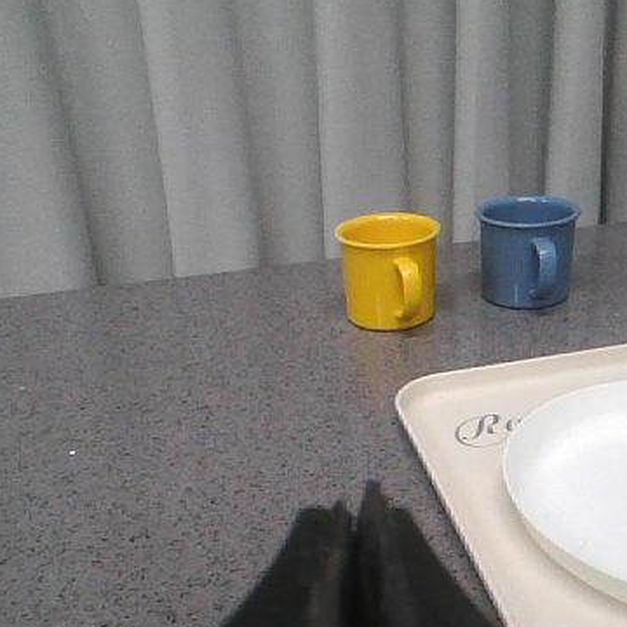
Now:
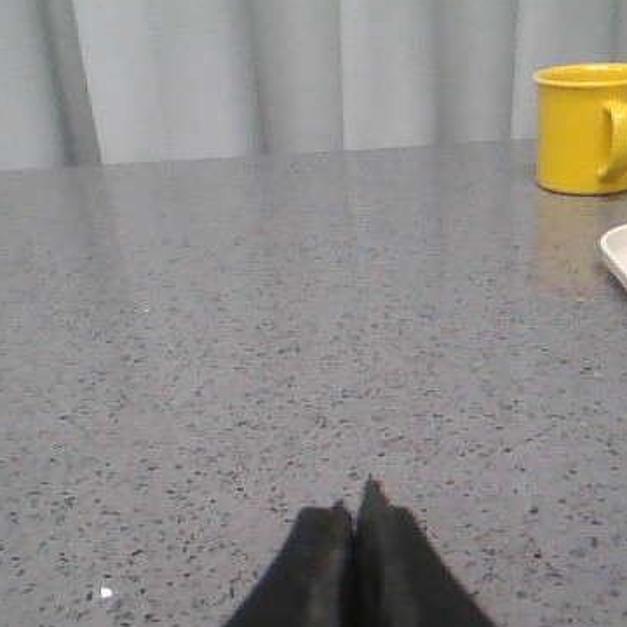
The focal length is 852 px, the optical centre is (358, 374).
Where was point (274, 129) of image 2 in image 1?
[108, 262]
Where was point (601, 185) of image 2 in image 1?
[400, 323]
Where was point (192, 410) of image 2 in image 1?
[60, 615]
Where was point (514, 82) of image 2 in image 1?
[324, 210]
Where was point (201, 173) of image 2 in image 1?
[40, 313]
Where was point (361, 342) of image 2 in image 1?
[202, 522]
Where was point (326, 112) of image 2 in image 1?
[156, 244]
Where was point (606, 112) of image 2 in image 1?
[397, 269]
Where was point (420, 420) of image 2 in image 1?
hidden
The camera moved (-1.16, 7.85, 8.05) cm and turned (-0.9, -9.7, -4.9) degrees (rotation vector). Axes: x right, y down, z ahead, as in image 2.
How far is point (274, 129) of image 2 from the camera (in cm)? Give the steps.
Match in image 1: (108, 262)
Lens distortion: small
Corrected for the turn = (108, 262) rotated by (0.9, 9.7, 4.9) degrees = (269, 238)
Shift in y = 238 − 129 = 109 px
Pixels from centre = 238 − 374 = -136 px
Depth = (focal length × move down − pixels from centre × move ahead) / shift = (852 × 7.85 − (-136) × 8.05) / 109 = (6688.2 − (-1094.8)) / 109 = 7783 / 109 = 71.4 cm
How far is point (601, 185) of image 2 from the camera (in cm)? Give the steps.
Match in image 1: (400, 323)
Lens distortion: small
Corrected for the turn = (400, 323) rotated by (0.9, 9.7, 4.9) degrees = (552, 318)
Shift in y = 318 − 185 = 133 px
Pixels from centre = 318 − 374 = -56 px
Depth = (focal length × move down − pixels from centre × move ahead) / shift = (852 × 7.85 − (-56) × 8.05) / 133 = (6688.2 − (-450.8)) / 133 = 7139 / 133 = 53.7 cm
